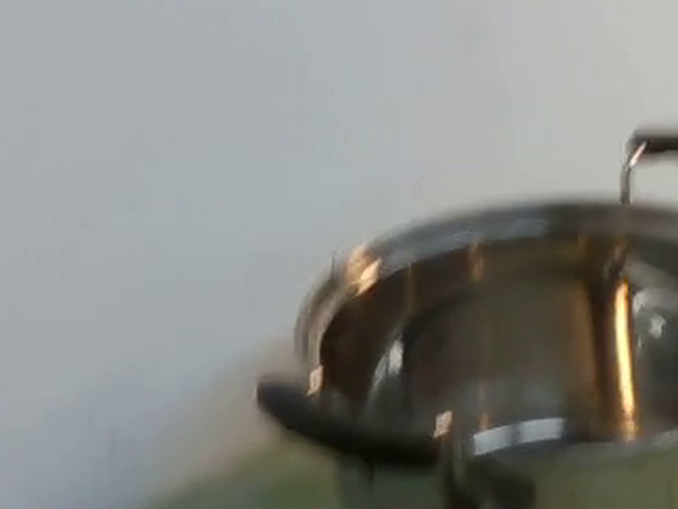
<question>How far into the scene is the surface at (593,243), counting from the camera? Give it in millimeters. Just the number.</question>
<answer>644</answer>
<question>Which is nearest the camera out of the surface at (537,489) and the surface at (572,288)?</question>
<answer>surface at (537,489)</answer>
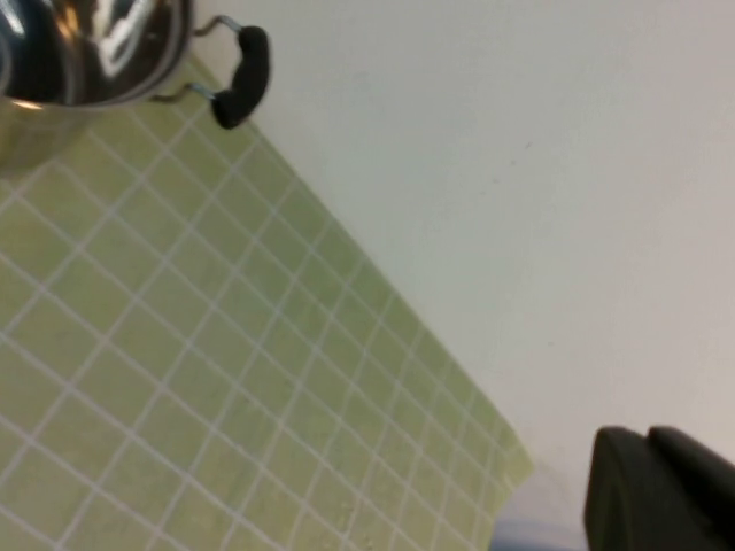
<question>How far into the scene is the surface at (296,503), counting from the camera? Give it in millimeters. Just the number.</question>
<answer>556</answer>
